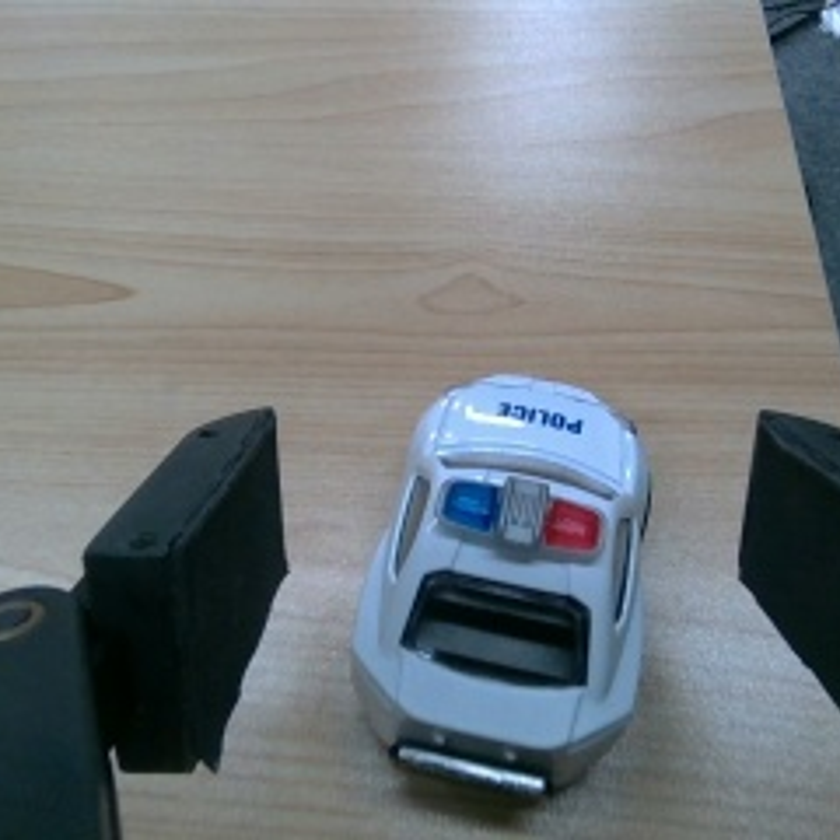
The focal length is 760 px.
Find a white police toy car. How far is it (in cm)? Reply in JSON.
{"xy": [505, 582], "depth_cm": 9.8}
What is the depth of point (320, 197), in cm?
18.0
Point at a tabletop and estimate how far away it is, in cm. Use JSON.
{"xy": [141, 211], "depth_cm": 17.8}
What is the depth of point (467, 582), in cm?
10.0
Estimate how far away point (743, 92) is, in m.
0.200
